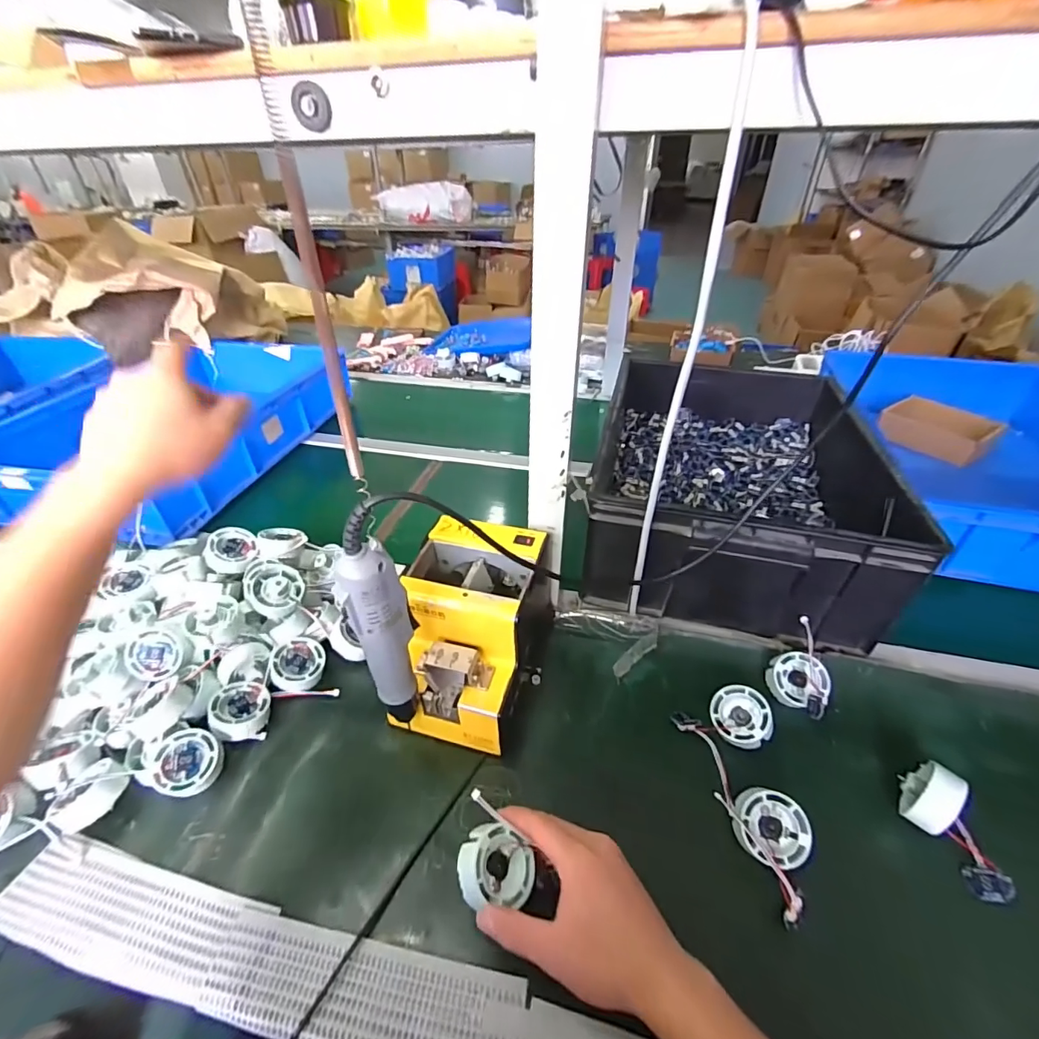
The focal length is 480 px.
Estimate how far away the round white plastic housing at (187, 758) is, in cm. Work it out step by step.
Edge pixels: (152, 763), (223, 763)
True size ≈ 6.7 cm
Apparent size = 223 − 152 = 71 px
Distance = focal length × true size ÷ apparent size = 480 × 6.7 ÷ 71 = 45.3 cm
